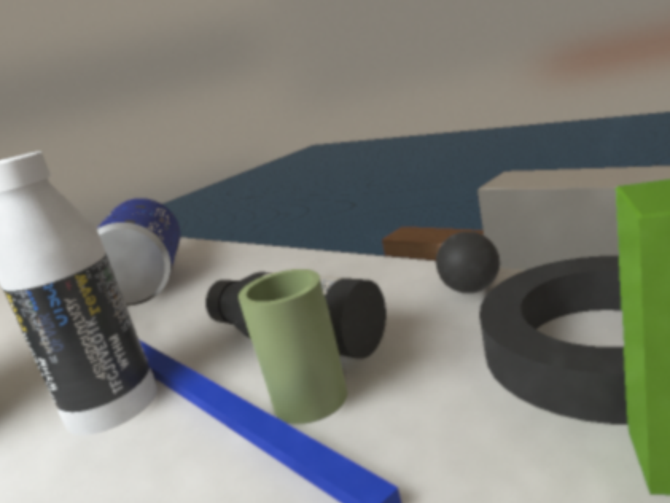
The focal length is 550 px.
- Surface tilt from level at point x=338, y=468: 0 degrees
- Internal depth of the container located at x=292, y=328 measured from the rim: 6 cm
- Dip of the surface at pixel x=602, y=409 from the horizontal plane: 90 degrees
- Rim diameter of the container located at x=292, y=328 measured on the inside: 3 cm
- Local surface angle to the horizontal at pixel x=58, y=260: 90 degrees
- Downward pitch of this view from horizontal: 19 degrees
